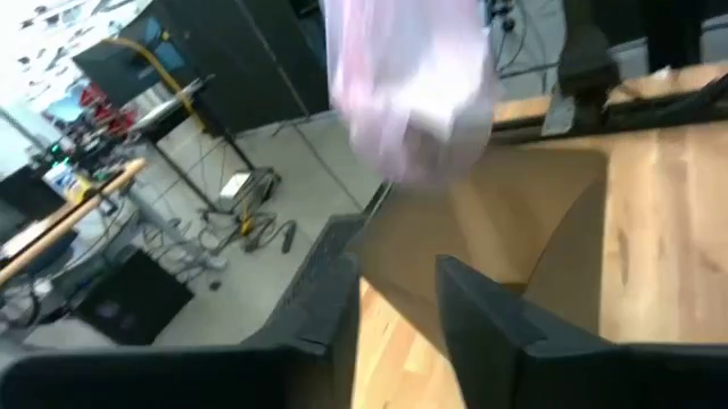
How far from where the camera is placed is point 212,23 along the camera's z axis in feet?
11.073

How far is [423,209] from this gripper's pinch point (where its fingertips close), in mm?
311

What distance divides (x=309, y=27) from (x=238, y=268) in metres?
2.133

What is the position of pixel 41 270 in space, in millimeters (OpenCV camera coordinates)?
(-1943, 376, 2174)

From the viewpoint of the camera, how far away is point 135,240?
2490 millimetres

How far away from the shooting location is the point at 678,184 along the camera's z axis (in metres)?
0.517

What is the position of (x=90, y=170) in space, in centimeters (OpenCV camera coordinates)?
(-163.1, -21.9, 215.0)

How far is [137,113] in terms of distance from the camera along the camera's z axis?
2575 mm

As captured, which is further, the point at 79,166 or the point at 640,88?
the point at 79,166

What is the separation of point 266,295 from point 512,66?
226.7 centimetres

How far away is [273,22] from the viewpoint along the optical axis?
3.227 metres

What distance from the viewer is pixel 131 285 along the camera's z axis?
2218 millimetres

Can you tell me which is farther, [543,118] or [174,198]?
[174,198]

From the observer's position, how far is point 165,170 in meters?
2.915

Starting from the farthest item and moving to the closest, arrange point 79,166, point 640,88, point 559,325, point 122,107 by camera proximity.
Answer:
point 122,107 > point 79,166 > point 640,88 > point 559,325

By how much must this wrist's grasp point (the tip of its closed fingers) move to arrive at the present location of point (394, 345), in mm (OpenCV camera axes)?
(30, 185, 434)

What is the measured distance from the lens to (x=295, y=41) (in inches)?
130.16

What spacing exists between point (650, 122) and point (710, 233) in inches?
9.57

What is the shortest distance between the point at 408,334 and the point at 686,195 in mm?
430

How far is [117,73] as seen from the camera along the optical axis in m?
2.323

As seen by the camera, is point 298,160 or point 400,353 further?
point 298,160

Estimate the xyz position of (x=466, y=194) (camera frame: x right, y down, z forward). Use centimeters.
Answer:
(11.7, -1.6, 43.0)

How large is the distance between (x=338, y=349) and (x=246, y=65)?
157.33 inches

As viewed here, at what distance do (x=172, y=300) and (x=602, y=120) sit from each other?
100.23 inches

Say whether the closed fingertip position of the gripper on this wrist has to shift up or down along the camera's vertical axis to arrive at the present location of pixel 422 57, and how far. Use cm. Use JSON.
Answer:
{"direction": "up", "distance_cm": 12.8}

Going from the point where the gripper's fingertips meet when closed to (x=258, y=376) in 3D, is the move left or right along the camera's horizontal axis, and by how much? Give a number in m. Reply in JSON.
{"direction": "left", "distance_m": 0.020}

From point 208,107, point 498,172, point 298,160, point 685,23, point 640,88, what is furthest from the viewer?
point 298,160
